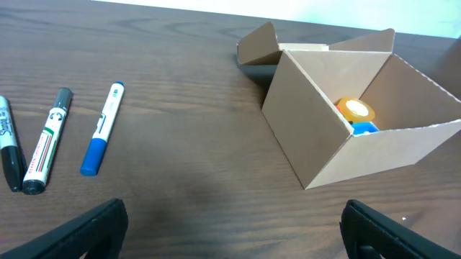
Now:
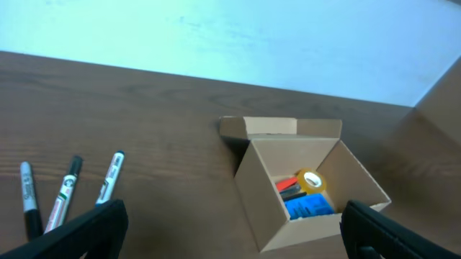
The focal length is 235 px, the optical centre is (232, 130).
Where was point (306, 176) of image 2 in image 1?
[349, 105]
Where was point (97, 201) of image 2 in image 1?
[94, 135]
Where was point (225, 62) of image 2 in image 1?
out of view
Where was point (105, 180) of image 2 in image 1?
[102, 113]
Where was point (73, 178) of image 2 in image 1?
[62, 112]
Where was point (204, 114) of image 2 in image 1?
[216, 47]
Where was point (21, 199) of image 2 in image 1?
out of view
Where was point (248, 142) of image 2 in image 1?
[279, 54]
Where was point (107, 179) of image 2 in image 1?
[105, 111]
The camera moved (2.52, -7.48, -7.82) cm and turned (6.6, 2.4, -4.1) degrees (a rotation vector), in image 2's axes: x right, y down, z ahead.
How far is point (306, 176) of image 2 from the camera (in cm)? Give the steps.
Same point in image 1: (349, 105)
Lens distortion: small
With the camera's turn undone = (349, 105) rotated by (-6.6, -2.4, 4.1) degrees = (337, 140)
Parallax in y = 140 - 176 = -36 px
Pixels from centre = 140 - 130 = 10 px
Depth = (focal length * move down - pixels from centre * move ahead) / parallax = (235 * (-7.48) - 10 * (-7.82)) / (-36) = (-1757.8 - (-78.2)) / (-36) = -1679.6 / (-36) = 46.7 cm
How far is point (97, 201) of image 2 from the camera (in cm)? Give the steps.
Same point in image 1: (94, 135)
Lens distortion: small
With the camera's turn undone = (94, 135) rotated by (-6.6, -2.4, 4.1) degrees = (78, 152)
Parallax in y = 152 - 201 = -49 px
Pixels from centre = 152 - 130 = 22 px
Depth = (focal length * move down - pixels from centre * move ahead) / parallax = (235 * (-7.48) - 22 * (-7.82)) / (-49) = (-1757.8 - (-172.04)) / (-49) = -1585.76 / (-49) = 32.4 cm
